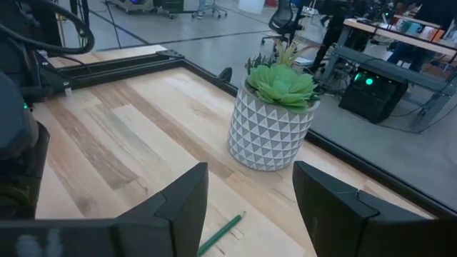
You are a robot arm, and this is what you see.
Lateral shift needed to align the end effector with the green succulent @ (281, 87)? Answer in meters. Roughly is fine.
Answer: right by 0.06
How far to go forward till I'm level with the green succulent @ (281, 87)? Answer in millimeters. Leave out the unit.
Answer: 234
